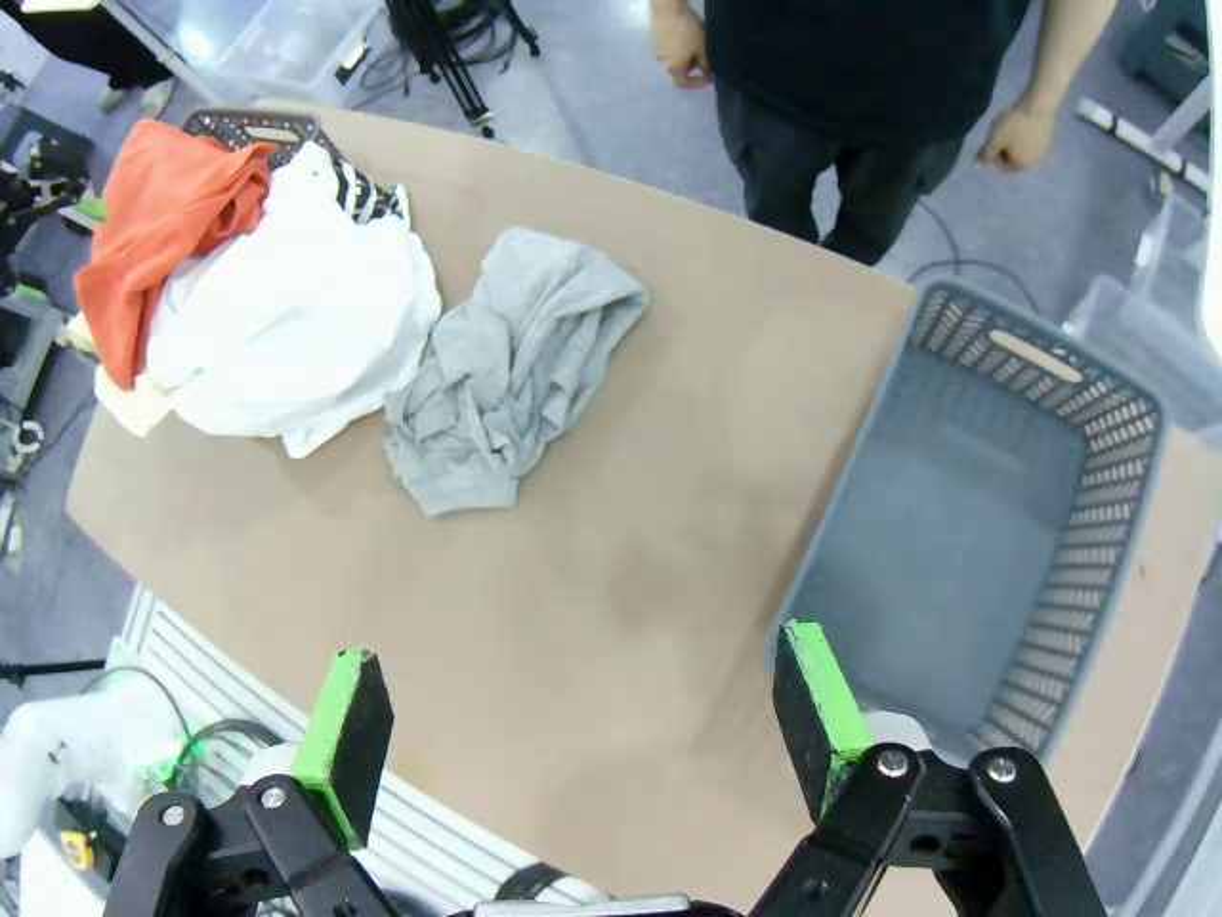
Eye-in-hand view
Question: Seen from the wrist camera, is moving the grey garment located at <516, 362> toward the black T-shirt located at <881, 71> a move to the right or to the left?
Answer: Right

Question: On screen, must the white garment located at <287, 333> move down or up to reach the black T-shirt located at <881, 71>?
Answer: Up

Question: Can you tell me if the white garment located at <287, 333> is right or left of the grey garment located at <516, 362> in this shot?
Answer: Left

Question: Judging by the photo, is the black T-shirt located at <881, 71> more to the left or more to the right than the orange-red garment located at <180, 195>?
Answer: Right

